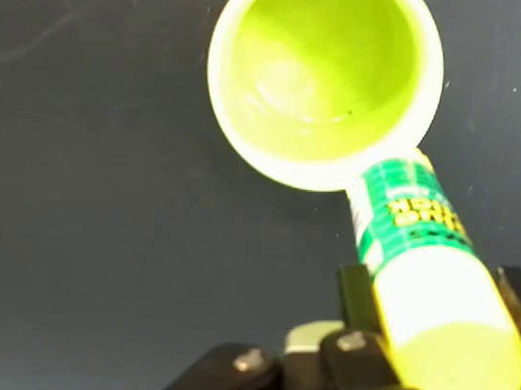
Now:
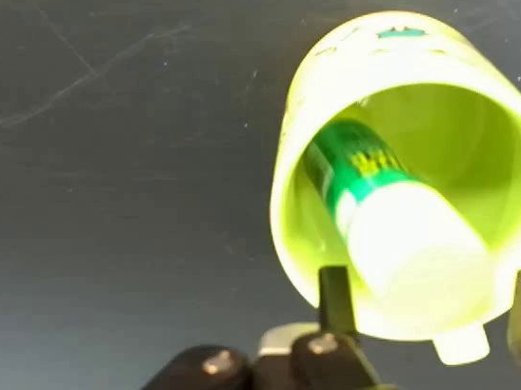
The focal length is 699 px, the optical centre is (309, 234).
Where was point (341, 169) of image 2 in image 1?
moved
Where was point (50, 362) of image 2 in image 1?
[39, 284]
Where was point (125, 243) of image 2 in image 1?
[103, 166]
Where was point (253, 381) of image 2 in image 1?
on the gripper
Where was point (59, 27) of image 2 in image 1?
out of view
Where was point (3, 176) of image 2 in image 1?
out of view
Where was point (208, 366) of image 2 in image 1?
on the gripper
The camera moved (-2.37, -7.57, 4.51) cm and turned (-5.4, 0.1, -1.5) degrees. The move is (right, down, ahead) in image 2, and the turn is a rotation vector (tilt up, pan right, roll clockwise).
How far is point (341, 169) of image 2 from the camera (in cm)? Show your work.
In image 1: it moved, so can't triangulate
Depth ≈ 21.4 cm
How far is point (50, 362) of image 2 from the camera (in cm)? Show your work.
In image 1: (39, 284)
Lens distortion: small
With the camera's turn undone = (39, 284) rotated by (5.4, -0.1, 1.5) degrees = (38, 211)
Shift in y = 211 - 362 = -151 px
Pixels from centre = 211 - 234 = -23 px
Depth = (focal length · move down - pixels from centre · move ahead) / shift = (699 · (-7.57) - (-23) · 4.51) / (-151) = (-5291.43 - (-103.73)) / (-151) = -5187.7 / (-151) = 34.4 cm
